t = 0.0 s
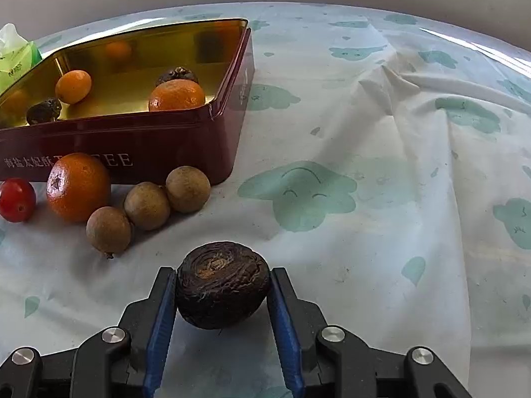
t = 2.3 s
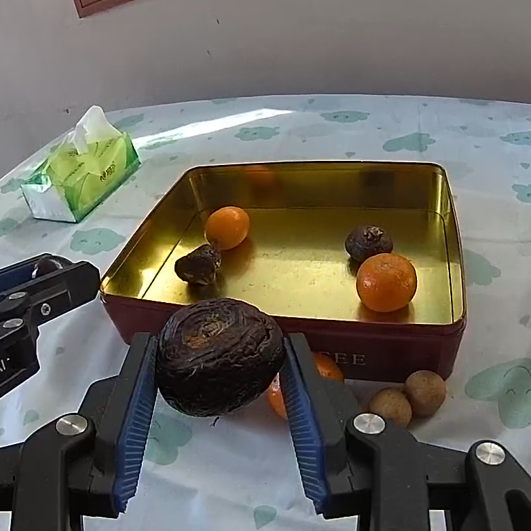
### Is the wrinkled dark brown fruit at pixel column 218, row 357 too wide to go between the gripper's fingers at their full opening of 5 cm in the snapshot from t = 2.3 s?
nope

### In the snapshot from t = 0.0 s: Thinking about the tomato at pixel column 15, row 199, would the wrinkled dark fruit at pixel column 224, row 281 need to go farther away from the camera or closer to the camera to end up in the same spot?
farther

